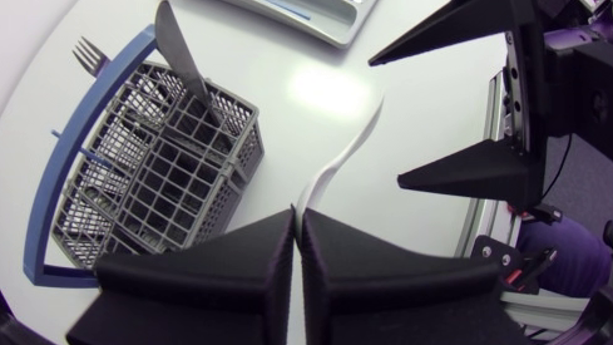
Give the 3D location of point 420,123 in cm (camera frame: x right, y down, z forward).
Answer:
(16.4, -6.7, 38.0)

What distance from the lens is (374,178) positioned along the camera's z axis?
1.179 feet

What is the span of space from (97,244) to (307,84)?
1.071 feet

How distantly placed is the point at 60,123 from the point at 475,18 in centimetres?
55.4

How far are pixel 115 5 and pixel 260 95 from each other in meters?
0.392

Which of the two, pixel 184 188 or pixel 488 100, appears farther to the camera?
pixel 488 100

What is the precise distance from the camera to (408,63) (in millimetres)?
403

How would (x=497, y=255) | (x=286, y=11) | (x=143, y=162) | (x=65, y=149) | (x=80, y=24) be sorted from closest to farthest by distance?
(x=65, y=149) → (x=143, y=162) → (x=497, y=255) → (x=286, y=11) → (x=80, y=24)

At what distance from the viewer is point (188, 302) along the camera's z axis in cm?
4.4

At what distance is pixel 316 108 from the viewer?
0.375m

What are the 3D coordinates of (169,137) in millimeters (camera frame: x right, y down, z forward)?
(-123, -29, 235)

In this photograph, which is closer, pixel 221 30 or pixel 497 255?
pixel 497 255

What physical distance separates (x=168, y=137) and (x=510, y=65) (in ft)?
0.882

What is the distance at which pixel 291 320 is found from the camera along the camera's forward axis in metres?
0.314

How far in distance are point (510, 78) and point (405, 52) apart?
76 millimetres

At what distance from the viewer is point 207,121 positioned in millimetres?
240

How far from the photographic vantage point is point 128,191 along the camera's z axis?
8.54 inches

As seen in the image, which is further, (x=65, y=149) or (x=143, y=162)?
(x=143, y=162)

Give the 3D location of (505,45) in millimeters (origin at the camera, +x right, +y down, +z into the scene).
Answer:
(416, -244, 436)

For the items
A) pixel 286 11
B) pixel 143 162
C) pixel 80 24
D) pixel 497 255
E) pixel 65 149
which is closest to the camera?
pixel 65 149

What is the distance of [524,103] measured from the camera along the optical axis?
12.2cm

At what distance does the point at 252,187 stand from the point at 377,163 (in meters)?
0.163

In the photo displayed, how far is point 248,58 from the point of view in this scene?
0.387 metres
